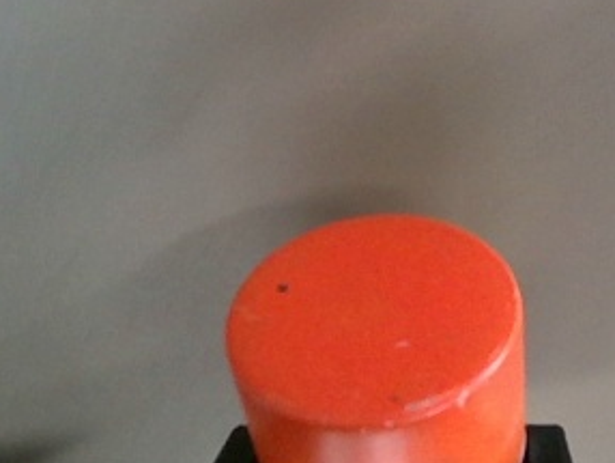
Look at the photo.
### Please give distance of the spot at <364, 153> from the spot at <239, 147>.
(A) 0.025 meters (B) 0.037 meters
A

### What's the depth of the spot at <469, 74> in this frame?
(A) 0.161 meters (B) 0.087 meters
A

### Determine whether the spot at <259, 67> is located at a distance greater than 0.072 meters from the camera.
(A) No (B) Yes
B

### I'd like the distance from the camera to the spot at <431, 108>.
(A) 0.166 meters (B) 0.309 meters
A

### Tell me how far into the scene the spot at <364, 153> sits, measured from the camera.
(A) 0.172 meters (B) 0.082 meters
A

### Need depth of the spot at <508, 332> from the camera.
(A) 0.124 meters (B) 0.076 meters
A

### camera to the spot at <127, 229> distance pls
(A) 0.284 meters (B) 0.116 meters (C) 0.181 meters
C

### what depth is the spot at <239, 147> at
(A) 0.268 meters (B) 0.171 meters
B

